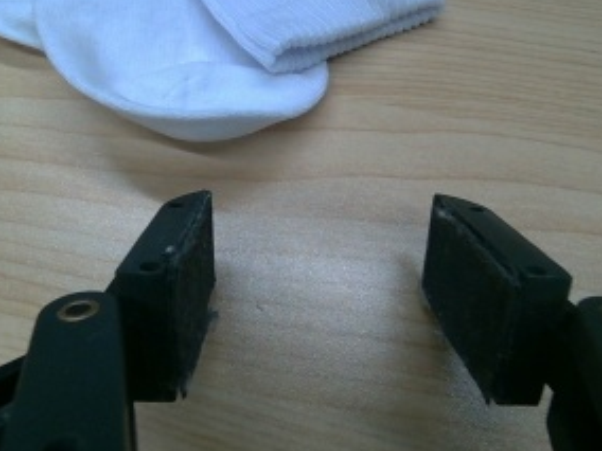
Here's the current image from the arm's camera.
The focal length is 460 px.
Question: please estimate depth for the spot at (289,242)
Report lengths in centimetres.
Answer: 11.2

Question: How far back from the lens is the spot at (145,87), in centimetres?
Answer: 12.6

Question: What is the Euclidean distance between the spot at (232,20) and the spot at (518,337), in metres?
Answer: 0.109

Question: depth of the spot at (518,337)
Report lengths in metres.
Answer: 0.069

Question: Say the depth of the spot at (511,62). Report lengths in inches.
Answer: 5.7

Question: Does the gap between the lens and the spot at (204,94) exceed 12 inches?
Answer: No.

